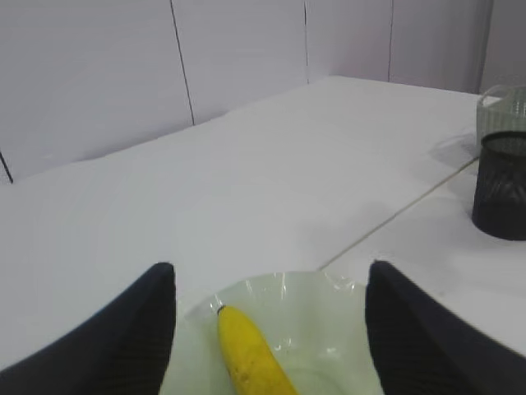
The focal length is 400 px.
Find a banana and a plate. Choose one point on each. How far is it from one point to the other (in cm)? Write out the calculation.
Banana: pixel (251, 358), depth ~ 31.1 cm
Plate: pixel (329, 305), depth ~ 36.5 cm
Gap in the image plane ~ 7.2 cm
Depth gap = 36.5 - 31.1 = 5.4 cm
Total distance = sqrt(gap in the image plane**2 + depth gap**2) = sqrt(7.2**2 + 5.4**2) = 9.0 cm
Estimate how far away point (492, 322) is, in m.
0.376
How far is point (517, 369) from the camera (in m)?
0.067
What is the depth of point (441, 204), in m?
0.561
